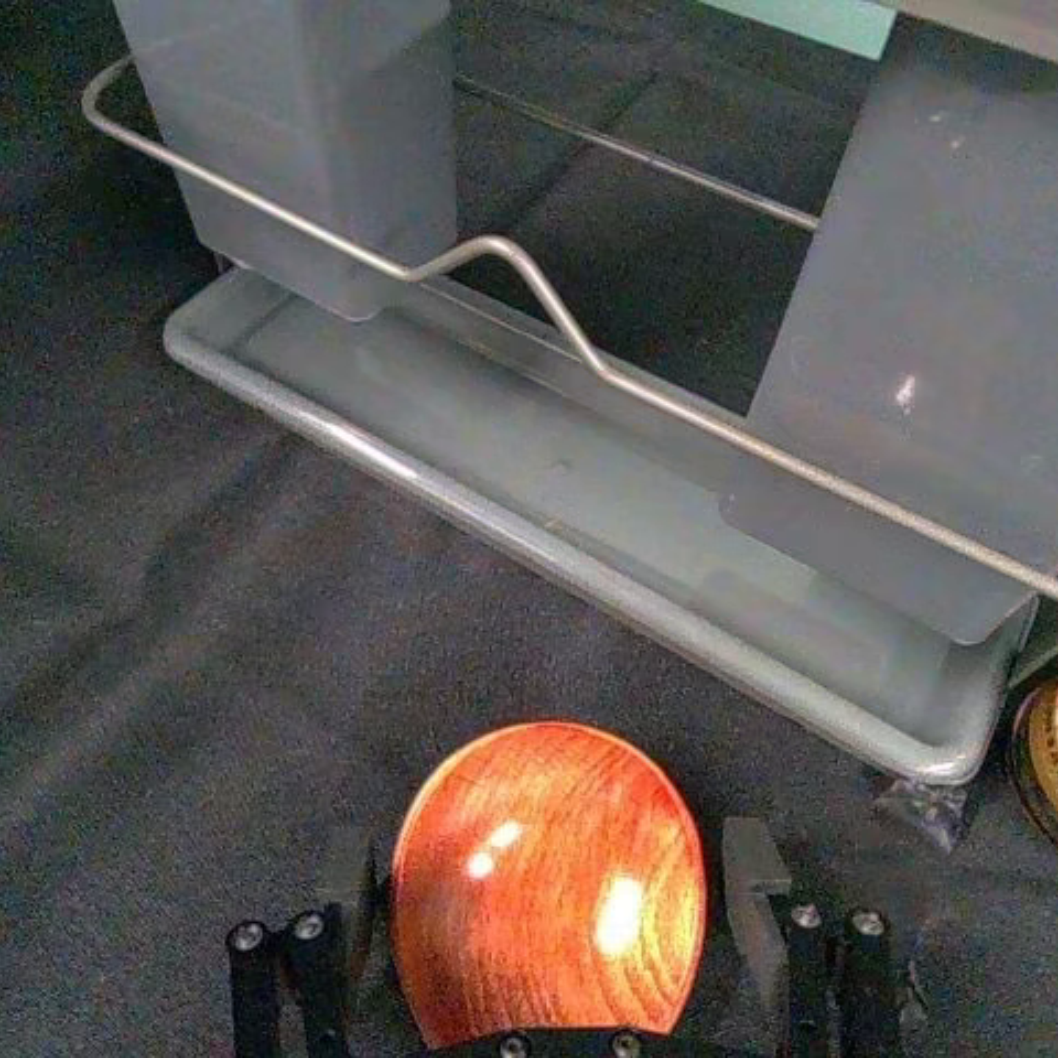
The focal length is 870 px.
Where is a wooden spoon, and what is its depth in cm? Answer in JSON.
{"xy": [514, 951], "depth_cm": 16.1}
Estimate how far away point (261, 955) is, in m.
0.122
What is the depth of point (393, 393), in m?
0.247
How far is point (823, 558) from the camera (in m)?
0.175
